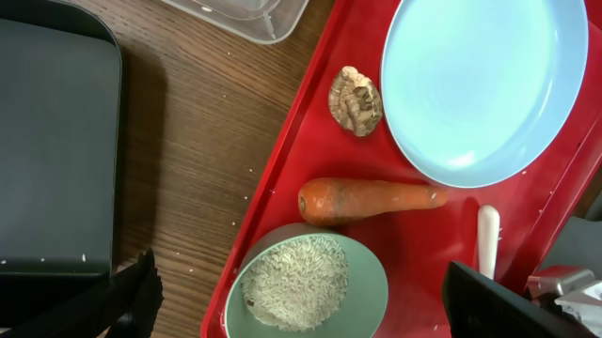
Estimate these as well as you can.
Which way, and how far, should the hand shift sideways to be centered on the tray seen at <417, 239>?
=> right by 108 millimeters
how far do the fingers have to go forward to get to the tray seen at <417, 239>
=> approximately 153 millimeters
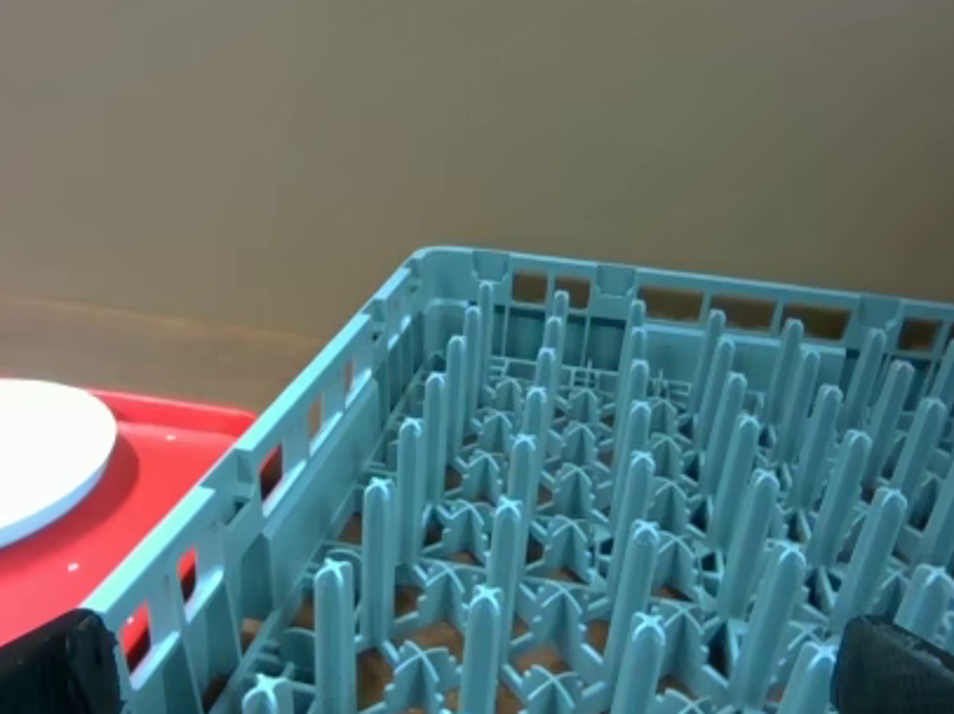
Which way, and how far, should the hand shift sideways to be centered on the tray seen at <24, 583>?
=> left by 220 millimeters
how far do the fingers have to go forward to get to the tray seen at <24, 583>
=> approximately 217 millimeters
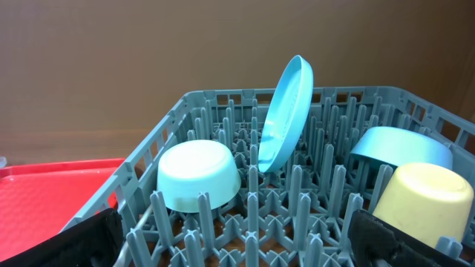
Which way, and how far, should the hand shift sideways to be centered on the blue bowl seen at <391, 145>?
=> right by 189 millimeters
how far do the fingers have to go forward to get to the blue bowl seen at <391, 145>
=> approximately 187 millimeters
